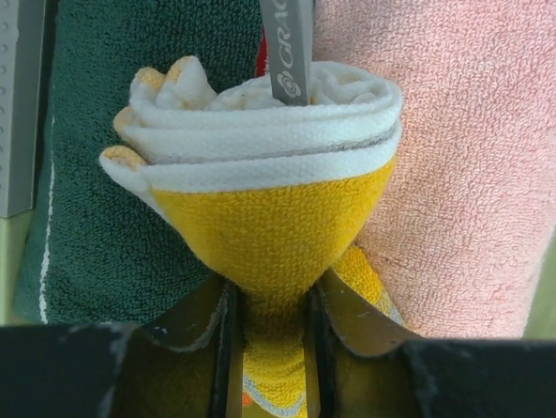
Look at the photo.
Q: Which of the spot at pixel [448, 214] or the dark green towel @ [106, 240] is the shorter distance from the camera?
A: the spot at pixel [448, 214]
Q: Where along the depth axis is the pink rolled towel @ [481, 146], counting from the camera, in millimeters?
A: approximately 117 mm
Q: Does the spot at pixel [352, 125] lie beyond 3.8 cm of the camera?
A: yes
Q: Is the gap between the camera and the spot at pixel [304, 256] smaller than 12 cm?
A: yes
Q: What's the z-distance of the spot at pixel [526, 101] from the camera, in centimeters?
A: approximately 11 cm
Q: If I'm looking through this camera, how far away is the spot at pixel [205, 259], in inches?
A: approximately 4 in
